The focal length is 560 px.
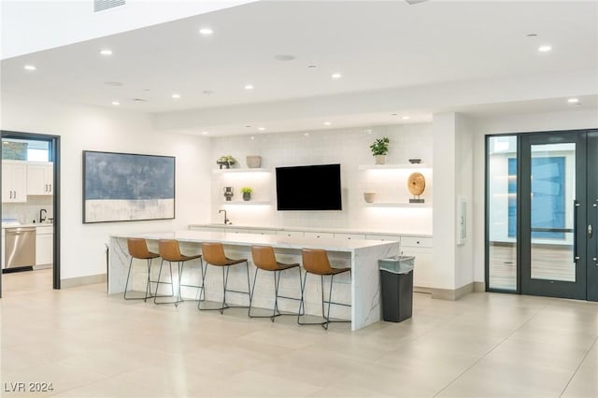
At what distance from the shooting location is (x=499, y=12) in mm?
4379

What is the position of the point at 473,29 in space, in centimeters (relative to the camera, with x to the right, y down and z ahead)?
(150, -146, 479)

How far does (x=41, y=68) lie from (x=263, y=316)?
12.7 ft

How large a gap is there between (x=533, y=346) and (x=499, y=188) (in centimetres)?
338

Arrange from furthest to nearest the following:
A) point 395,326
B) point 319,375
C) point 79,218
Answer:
point 79,218, point 395,326, point 319,375

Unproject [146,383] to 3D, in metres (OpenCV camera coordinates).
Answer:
(-1.18, 1.43, 4.30)

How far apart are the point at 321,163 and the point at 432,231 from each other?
2.38 meters

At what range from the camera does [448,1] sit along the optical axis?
13.6 feet

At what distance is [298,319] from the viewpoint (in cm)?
641

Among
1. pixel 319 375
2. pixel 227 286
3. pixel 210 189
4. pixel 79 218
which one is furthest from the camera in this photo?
pixel 210 189

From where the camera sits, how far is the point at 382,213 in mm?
9266

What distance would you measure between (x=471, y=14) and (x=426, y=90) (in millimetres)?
2907

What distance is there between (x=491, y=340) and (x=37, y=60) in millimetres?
5626

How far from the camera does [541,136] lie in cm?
791

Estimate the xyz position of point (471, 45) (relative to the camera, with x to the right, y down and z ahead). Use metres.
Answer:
(1.64, -1.46, 5.29)

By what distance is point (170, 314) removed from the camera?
6.74 m

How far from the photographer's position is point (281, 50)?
18.0ft

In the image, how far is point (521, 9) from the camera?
4.33 metres

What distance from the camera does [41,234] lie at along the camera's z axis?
10.4 meters

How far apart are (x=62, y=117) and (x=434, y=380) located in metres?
6.83

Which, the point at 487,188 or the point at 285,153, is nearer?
the point at 487,188

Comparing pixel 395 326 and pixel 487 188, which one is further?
pixel 487 188

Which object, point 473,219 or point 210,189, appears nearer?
point 473,219
